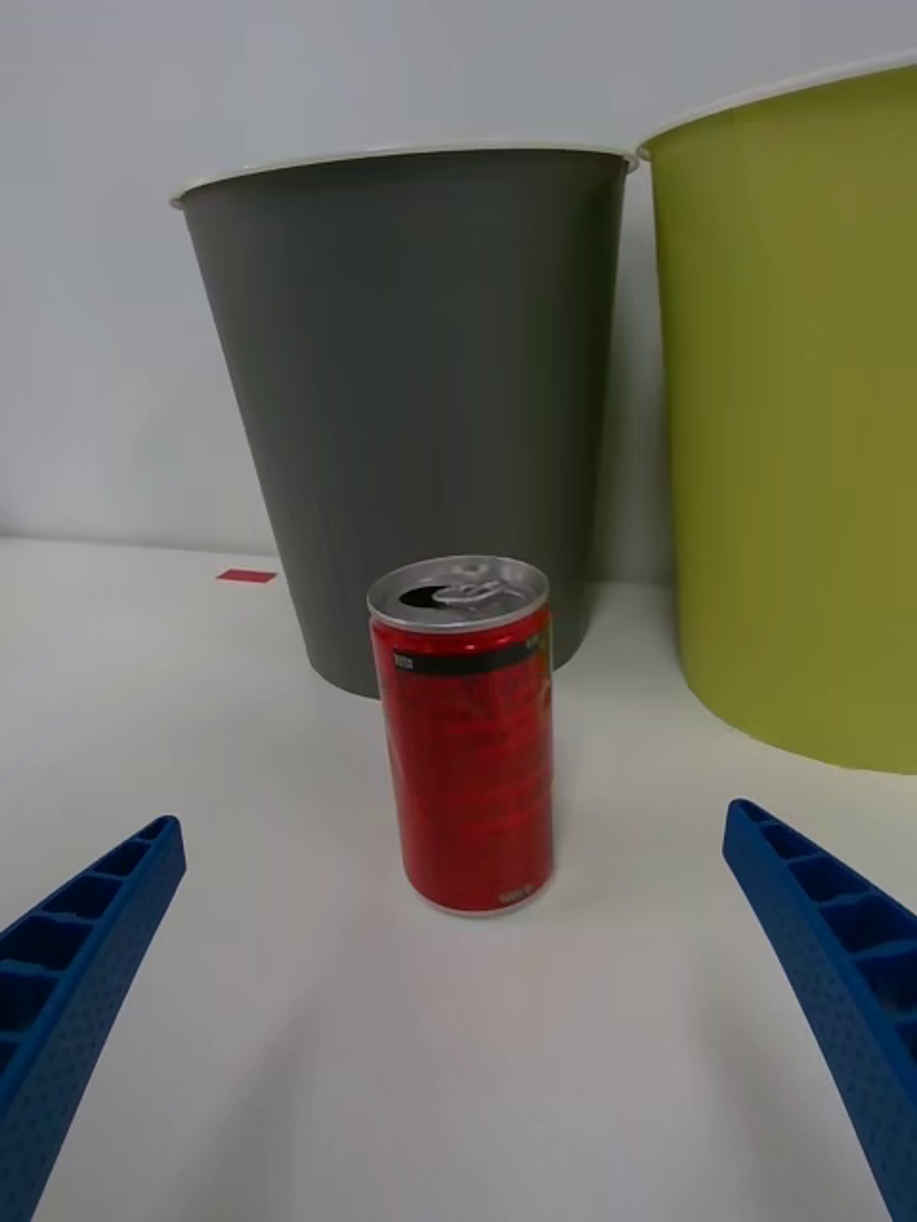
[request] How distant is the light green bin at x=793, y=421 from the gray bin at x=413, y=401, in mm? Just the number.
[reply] 138
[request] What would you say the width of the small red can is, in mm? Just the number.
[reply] 48
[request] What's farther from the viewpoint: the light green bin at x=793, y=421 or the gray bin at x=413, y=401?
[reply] gray bin
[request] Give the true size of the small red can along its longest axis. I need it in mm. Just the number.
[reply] 113
